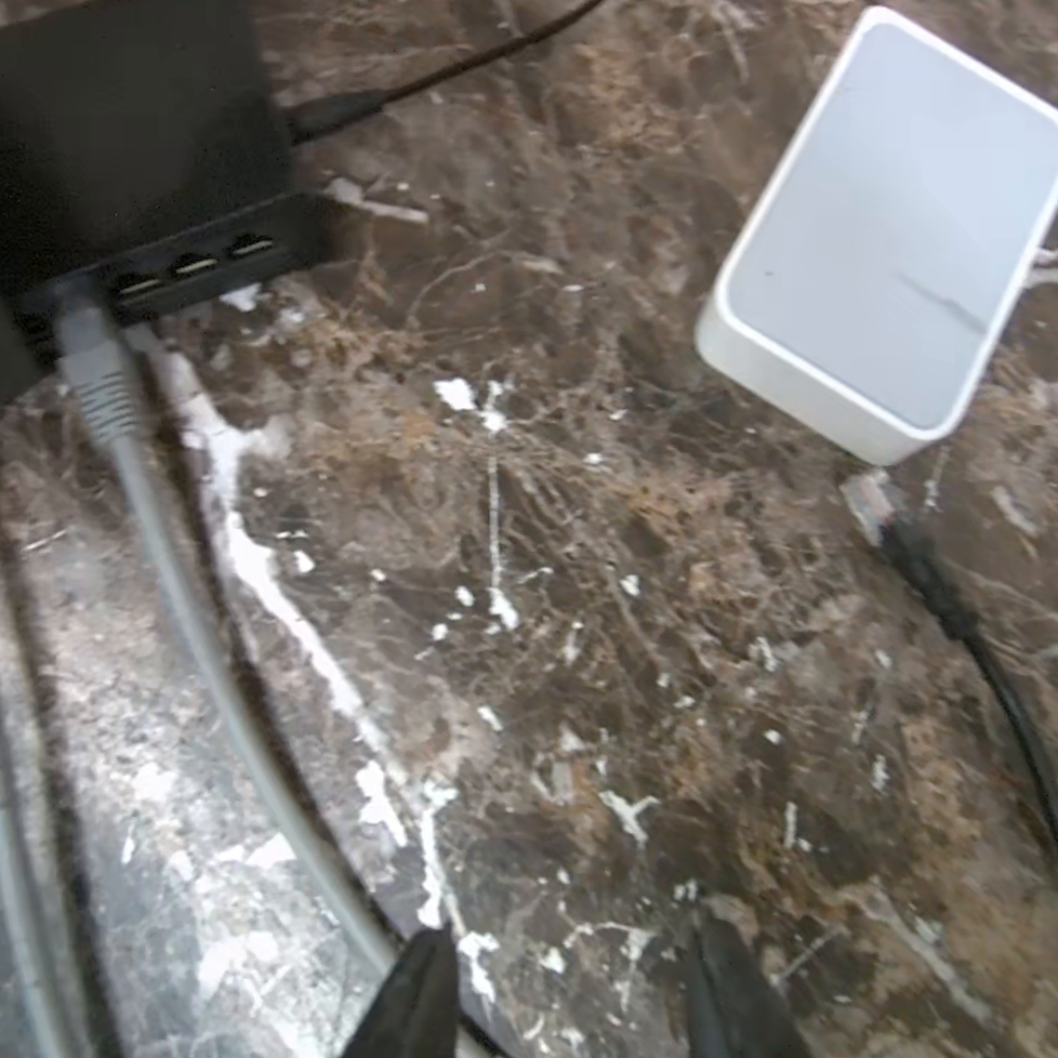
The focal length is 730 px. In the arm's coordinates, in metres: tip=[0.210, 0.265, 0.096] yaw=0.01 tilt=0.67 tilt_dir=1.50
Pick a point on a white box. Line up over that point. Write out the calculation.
White box: at (873, 273)
Going straight down, the gripper lands at: (544, 844)
Gap right in the image ≈ 0.084 m
Gap up in the image ≈ 0.134 m
Image right, in the arm's axes = (cos(yaw), sin(yaw)) = (cos(0.01), sin(0.01)) = (1.000, 0.010)
Image up, in the arm's axes = (-sin(yaw), cos(yaw)) = (-0.010, 1.000)
Move = gap right * image right + gap up * image up = 0.084 * (1.000, 0.010) + 0.134 * (-0.010, 1.000) = (0.083, 0.135) m
Target = tip + move = (0.210, 0.265) + (0.083, 0.135) = (0.293, 0.400) m
Length of the move = sqrt(0.083^2 + 0.135^2) = 0.158 m
Lined up to begin with (within 0.02 m)? 0.158 >= 0.02, so no
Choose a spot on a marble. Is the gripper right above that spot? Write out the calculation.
Marble: at (621, 705)
Going straight down, the gripper lands at: (544, 844)
Gap right in the image ≈ 0.020 m
Gap up in the image ≈ 0.031 m
Image right, in the arm's axes = (cos(yaw), sin(yaw)) = (cos(0.01), sin(0.01)) = (1.000, 0.010)
Image up, in the arm's axes = (-sin(yaw), cos(yaw)) = (-0.010, 1.000)
Move = gap right * image right + gap up * image up = 0.020 * (1.000, 0.010) + 0.031 * (-0.010, 1.000) = (0.020, 0.031) m
Target = tip + move = (0.210, 0.265) + (0.020, 0.031) = (0.230, 0.296) m
Length of the move = sqrt(0.020^2 + 0.031^2) = 0.037 m
Lined up (within 0.02 m)? 0.037 >= 0.02, so no
